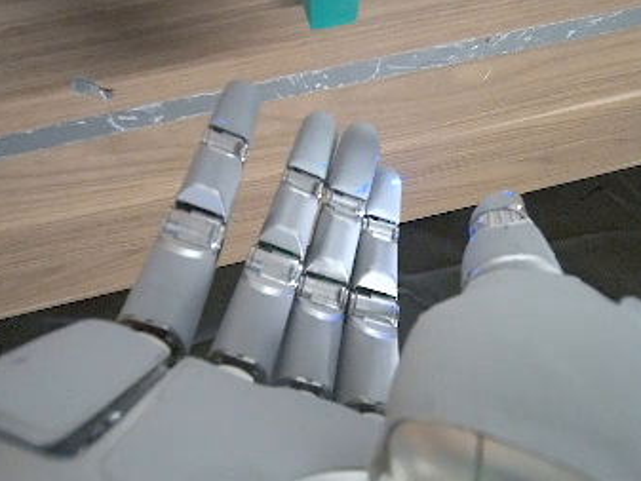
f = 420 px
1. What's nearer the camera in this picture, the spot at pixel (x=253, y=63) or the spot at pixel (x=522, y=107)?
The spot at pixel (x=253, y=63).
2. Which is farther from the spot the photo was taken from, the spot at pixel (x=255, y=153) or the spot at pixel (x=40, y=295)?
The spot at pixel (x=40, y=295).
3. Give the depth of the spot at pixel (x=371, y=54) relative to the camera. Use inches.
~11.6 inches.
4. How far away from the viewer does the spot at pixel (x=592, y=52) sit (inches)?
~13.9 inches.
5. Is the spot at pixel (x=407, y=263) in excess of 40 inches from the lens?
No.
6. How far from the spot at pixel (x=407, y=263) is the spot at pixel (x=371, y=54) (inches)?
~10.8 inches.
7. Using depth, how far is the spot at pixel (x=40, y=295) from the spot at pixel (x=592, y=52) (inches)?
~22.6 inches.
